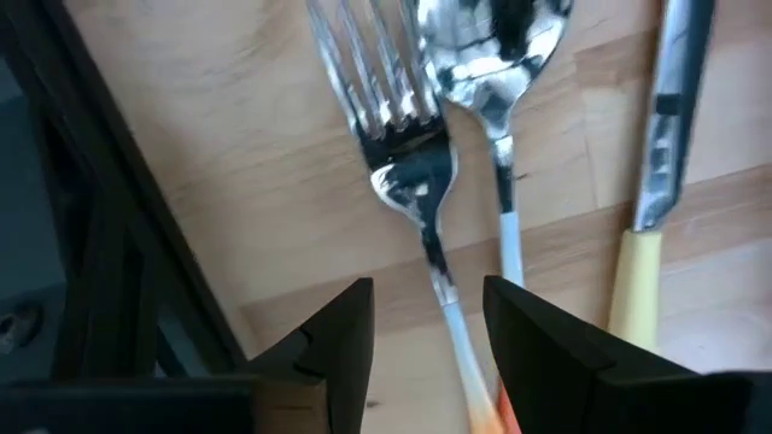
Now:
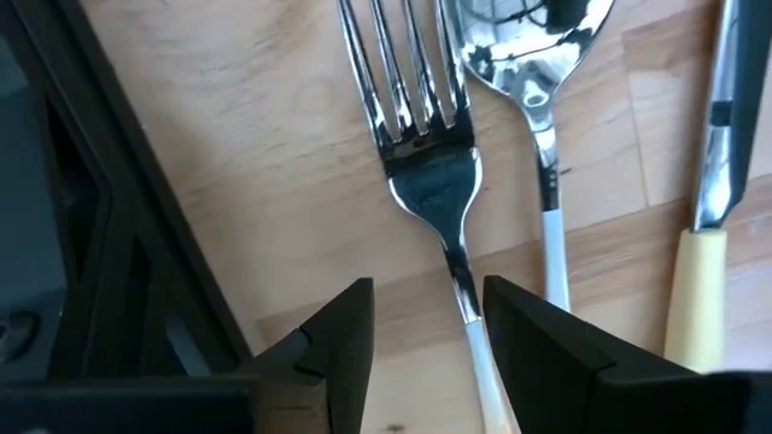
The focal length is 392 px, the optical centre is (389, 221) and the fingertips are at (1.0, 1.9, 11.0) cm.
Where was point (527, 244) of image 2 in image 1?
[487, 241]
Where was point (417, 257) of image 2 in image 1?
[396, 248]
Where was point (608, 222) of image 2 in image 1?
[560, 222]
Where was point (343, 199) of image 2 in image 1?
[322, 196]
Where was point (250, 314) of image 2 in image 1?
[233, 300]
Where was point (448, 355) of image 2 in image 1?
[427, 337]
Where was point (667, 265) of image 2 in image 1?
[611, 261]
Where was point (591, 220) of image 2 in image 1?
[546, 219]
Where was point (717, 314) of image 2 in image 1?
[652, 306]
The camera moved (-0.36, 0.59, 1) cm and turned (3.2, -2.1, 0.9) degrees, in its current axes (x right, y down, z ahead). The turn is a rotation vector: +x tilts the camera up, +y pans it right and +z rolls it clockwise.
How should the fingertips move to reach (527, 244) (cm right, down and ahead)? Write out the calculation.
Same point in image 1: (487, 241)
Lens distortion: small
Corrected for the turn = (487, 241) rotated by (-3.2, 2.1, -0.9) degrees = (503, 262)
Shift in x = 503 − 527 = -24 px
Pixels from centre = 503 − 389 = 114 px
Depth = (focal length × move right − pixels from centre × move ahead) ÷ shift = (392 × (-0.36) − 114 × 1) ÷ (-24) = (-141.12 − 114) ÷ (-24) = -255.12 ÷ (-24) = 10.6 cm
Right of the camera = (x − centre x) × depth ÷ focal length = (527 − 389) × 10.6 ÷ 392 = 3.7 cm
Down from the camera = (y − centre y) × depth ÷ focal length = (244 − 221) × 10.6 ÷ 392 = 0.6 cm
From the fingertips = (right, down, depth) − fingertips = (3.7, 0.6, 10.6) − (1.0, 1.9, 11.0) = (2.7, -1.3, -0.4) cm
Between the fingers? maybe
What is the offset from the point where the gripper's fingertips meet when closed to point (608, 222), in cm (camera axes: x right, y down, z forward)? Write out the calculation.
Same point in image 1: (560, 222)
Lens distortion: small
Corrected for the turn = (560, 222) rotated by (-3.2, 2.1, -0.9) degrees = (578, 241)
Shift in x = 578 − 608 = -30 px
Pixels from centre = 578 − 389 = 189 px
Depth = (focal length × move right − pixels from centre × move ahead) ÷ shift = (392 × (-0.36) − 189 × 1) ÷ (-30) = (-141.12 − 189) ÷ (-30) = -330.12 ÷ (-30) = 11.0 cm
Right of the camera = (x − centre x) × depth ÷ focal length = (608 − 389) × 11.0 ÷ 392 = 6.1 cm
Down from the camera = (y − centre y) × depth ÷ focal length = (222 − 221) × 11.0 ÷ 392 = 0.0 cm
From the fingertips = (right, down, depth) − fingertips = (6.1, 0.0, 11.0) − (1.0, 1.9, 11.0) = (5.1, -1.9, 0.0) cm
Between the fingers? no
